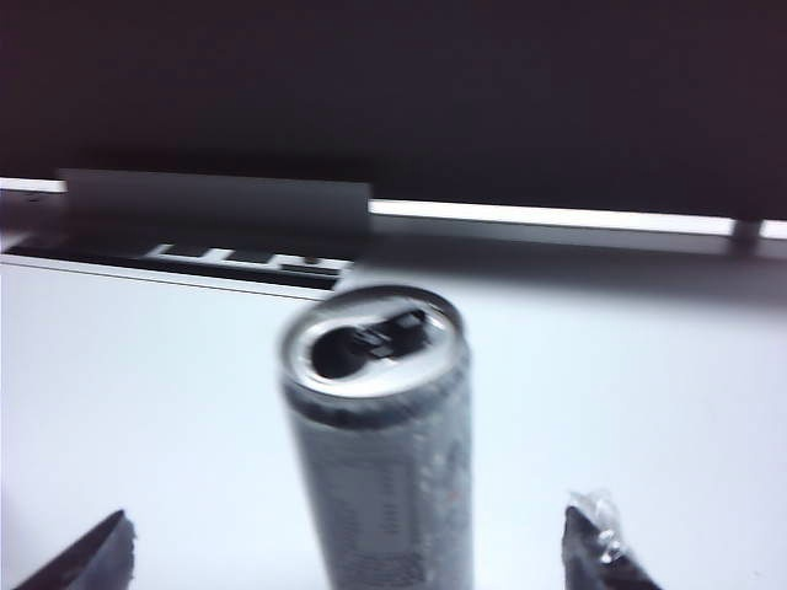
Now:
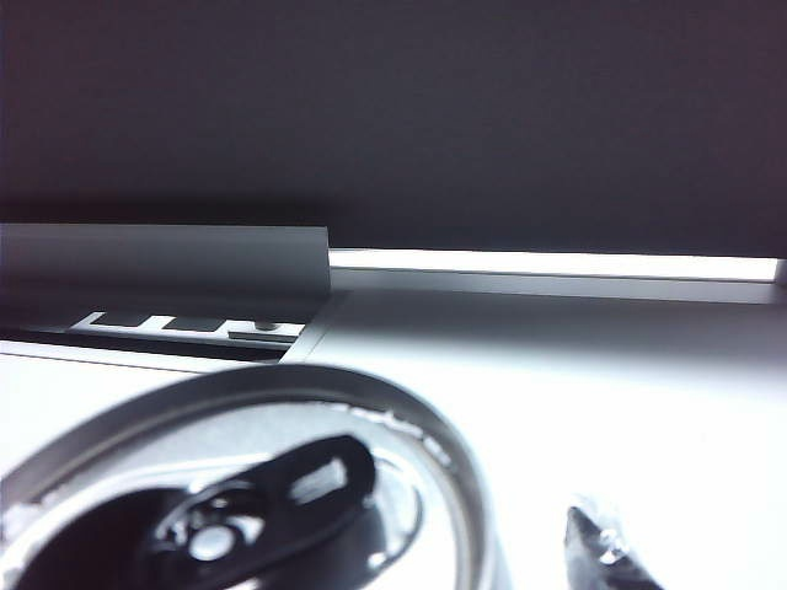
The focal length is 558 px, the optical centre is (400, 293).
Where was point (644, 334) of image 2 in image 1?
[613, 276]
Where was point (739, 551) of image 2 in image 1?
[647, 421]
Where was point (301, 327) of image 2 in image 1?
[346, 262]
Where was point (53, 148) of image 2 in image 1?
[132, 104]
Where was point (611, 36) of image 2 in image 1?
[600, 34]
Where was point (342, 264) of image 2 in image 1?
[377, 212]
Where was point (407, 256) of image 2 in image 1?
[428, 206]
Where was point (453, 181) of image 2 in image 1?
[468, 146]
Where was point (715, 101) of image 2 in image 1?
[681, 90]
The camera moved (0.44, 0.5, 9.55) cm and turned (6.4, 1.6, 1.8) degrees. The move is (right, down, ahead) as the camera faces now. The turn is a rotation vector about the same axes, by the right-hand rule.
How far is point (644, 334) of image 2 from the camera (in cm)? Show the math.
Same point in image 1: (613, 276)
Lens distortion: small
With the camera's turn undone = (613, 276) rotated by (-6.4, -1.6, -1.8) degrees = (596, 332)
Parallax in x = 596 - 644 = -48 px
Pixels from centre = 596 - 400 = 196 px
Depth = (focal length * move right - pixels from centre * move ahead) / parallax = (558 * 0.44 - 196 * 9.55) / (-48) = (245.52 - 1871.8) / (-48) = -1626.28 / (-48) = 33.9 cm
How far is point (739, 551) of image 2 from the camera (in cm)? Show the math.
Same point in image 1: (647, 421)
Lens distortion: small
With the camera's turn undone = (647, 421) rotated by (-6.4, -1.6, -1.8) degrees = (641, 479)
Parallax in x = 641 - 739 = -98 px
Pixels from centre = 641 - 400 = 241 px
Depth = (focal length * move right - pixels from centre * move ahead) / parallax = (558 * 0.44 - 241 * 9.55) / (-98) = (245.52 - 2301.55) / (-98) = -2056.03 / (-98) = 21.0 cm
